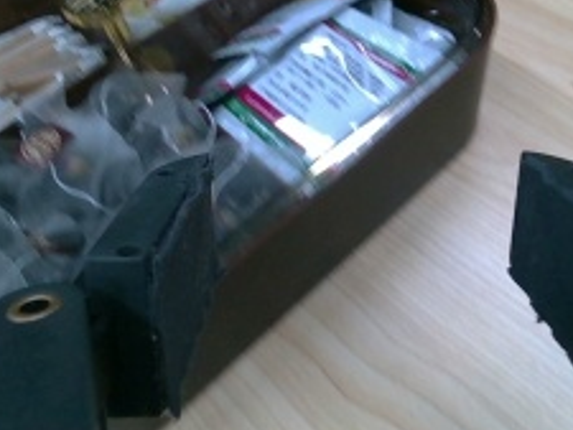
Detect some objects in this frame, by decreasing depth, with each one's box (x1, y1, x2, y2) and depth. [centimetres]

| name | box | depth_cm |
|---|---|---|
| tea bag | [84, 71, 216, 173] | 21.9 |
| tea bag | [211, 130, 303, 267] | 19.5 |

